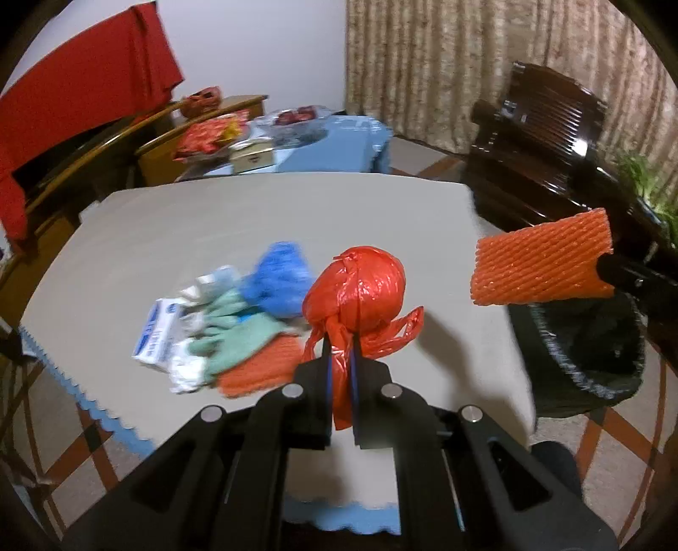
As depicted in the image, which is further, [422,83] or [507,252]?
[422,83]

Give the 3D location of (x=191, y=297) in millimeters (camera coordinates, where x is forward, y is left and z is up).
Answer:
(301, 195, -25)

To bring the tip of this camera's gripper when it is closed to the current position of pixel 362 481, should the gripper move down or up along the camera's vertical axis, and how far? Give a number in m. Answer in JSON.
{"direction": "down", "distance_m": 0.170}

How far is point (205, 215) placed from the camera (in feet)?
1.67

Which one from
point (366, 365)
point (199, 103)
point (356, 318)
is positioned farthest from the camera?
point (199, 103)

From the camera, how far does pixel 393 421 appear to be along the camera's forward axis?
0.07 m

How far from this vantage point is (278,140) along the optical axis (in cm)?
71.2

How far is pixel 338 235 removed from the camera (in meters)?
0.44

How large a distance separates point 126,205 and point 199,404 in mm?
750

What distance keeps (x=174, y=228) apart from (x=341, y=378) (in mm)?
558

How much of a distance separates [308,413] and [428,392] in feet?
0.78

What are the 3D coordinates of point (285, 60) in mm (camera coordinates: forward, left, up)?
(1523, 443, 1755)

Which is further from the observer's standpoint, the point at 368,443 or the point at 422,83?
the point at 422,83

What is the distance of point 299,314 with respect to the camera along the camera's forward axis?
0.908ft

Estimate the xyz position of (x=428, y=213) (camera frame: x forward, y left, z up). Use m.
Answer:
(0.477, -0.172, 0.125)

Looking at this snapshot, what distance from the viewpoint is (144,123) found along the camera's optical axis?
779mm

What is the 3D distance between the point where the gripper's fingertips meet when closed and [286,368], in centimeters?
15.7

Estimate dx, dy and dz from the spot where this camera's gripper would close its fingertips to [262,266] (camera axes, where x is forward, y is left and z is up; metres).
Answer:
(0.144, 0.084, 0.047)

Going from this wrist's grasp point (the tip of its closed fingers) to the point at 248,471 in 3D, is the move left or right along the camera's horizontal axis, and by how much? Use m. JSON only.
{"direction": "left", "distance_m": 0.021}

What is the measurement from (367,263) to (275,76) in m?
2.21

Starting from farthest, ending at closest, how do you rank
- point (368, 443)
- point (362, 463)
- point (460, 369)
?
point (460, 369), point (362, 463), point (368, 443)

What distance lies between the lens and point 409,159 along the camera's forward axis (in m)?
1.79

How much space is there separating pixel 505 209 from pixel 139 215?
155.8cm

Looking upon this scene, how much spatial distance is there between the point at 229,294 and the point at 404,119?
2.36 m

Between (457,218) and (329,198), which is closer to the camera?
(457,218)

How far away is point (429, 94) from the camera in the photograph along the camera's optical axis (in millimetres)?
1707

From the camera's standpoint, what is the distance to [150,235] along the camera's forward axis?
0.48 meters
